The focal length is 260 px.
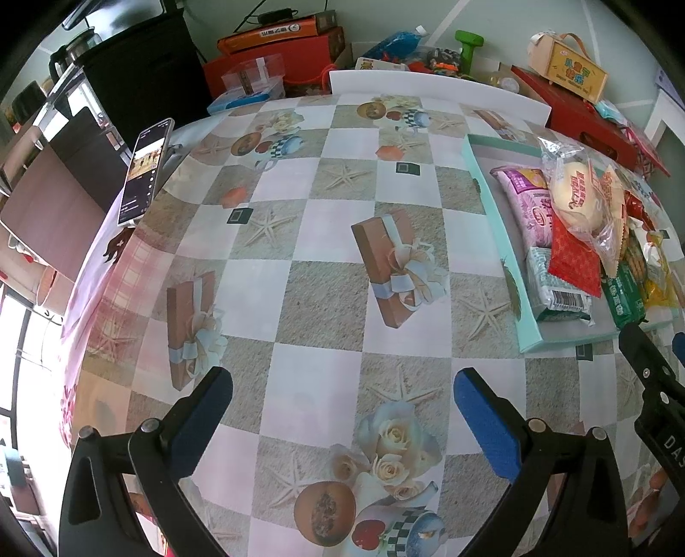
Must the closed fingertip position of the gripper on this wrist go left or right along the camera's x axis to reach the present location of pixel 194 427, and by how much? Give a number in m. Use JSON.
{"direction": "left", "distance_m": 0.048}

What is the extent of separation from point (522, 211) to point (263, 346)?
23.7 cm

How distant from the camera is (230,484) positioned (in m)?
0.137

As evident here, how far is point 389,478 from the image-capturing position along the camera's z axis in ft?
0.439

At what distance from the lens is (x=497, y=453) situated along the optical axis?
0.063 metres

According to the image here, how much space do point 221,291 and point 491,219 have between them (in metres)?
0.236

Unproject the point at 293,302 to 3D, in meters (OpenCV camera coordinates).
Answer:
(-0.035, 0.005, 0.190)

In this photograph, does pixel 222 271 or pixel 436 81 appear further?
pixel 436 81

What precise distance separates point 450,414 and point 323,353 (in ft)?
0.309

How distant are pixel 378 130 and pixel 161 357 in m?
0.331

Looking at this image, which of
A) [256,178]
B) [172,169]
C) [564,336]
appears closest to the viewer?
[564,336]

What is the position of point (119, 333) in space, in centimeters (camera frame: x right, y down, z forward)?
(-19.3, 3.4, 16.7)

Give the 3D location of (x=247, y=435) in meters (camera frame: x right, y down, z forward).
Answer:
(-0.064, 0.095, 0.152)

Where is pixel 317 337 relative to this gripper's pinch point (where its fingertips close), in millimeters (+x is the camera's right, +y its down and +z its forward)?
(-16, -6, 47)

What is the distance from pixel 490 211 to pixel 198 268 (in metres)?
0.261

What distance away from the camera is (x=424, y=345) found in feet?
0.553

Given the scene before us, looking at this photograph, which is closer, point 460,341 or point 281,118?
point 460,341

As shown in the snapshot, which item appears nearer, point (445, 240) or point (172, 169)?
point (445, 240)

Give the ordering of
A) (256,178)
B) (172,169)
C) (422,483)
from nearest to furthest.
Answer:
(422,483) → (256,178) → (172,169)

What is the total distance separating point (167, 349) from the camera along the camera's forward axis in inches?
7.09

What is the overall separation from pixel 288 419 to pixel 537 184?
277 mm

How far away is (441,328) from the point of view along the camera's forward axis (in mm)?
172

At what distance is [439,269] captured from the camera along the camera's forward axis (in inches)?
7.48

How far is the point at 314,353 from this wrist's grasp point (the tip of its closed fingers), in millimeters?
47

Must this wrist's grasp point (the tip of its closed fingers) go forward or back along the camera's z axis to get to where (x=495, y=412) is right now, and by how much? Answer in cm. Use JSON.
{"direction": "back", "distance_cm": 6.1}

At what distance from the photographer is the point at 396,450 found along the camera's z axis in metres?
0.142

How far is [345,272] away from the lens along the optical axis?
7.70 inches
